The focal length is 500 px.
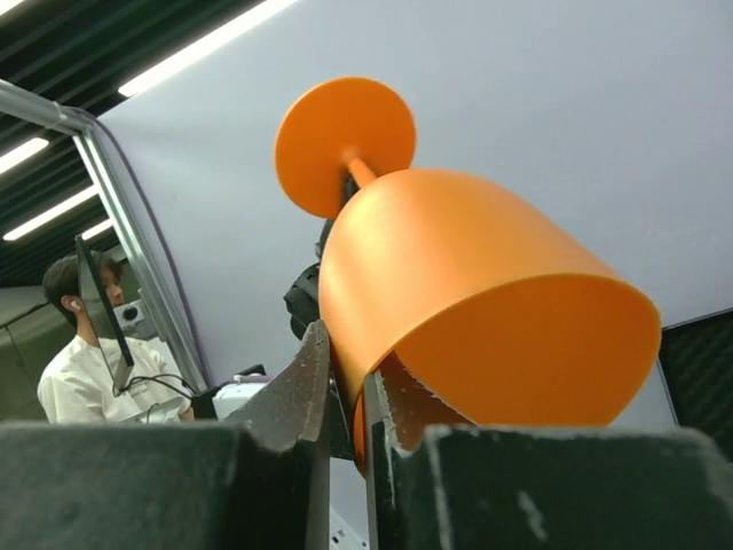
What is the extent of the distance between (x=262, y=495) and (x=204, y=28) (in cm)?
289.5

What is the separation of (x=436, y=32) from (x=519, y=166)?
0.249 metres

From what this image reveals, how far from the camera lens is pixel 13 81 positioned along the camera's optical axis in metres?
2.223

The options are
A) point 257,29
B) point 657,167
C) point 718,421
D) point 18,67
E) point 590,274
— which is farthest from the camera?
point 18,67

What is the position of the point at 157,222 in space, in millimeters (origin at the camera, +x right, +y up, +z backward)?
(-368, 92, -861)

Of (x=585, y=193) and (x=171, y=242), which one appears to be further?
(x=171, y=242)

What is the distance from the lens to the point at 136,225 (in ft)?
2.791

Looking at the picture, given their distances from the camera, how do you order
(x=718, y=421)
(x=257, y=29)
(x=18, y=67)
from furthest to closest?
(x=18, y=67) → (x=257, y=29) → (x=718, y=421)

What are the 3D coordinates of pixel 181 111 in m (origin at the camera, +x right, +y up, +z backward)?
(-0.320, 0.282, -0.847)

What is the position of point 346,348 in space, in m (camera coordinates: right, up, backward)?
(-0.005, -0.018, -0.117)

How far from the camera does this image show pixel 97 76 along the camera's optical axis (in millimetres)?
2460

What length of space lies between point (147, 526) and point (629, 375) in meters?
0.140

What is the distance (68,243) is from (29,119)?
407.4 cm

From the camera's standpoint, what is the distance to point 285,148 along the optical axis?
242 millimetres

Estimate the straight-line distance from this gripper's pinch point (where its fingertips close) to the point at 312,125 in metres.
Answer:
0.129

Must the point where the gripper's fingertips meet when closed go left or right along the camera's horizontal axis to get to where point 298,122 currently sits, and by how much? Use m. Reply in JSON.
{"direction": "left", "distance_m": 0.028}

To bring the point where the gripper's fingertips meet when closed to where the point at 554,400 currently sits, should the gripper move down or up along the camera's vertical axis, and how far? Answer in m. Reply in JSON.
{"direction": "down", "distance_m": 0.022}

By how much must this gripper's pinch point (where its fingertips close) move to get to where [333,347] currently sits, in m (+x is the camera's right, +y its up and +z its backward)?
(-0.003, -0.001, 0.025)

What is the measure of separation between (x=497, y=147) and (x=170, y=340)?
2.034 feet

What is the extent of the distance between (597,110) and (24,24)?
227.4 cm

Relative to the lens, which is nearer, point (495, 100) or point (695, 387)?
point (695, 387)

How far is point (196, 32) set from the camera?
2501 millimetres

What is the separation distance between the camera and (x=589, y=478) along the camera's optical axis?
0.032m

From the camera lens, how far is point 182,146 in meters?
0.849

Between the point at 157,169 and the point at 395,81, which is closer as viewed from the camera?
the point at 395,81

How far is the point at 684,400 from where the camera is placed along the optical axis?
0.673 m

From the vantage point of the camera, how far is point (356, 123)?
24.7 cm
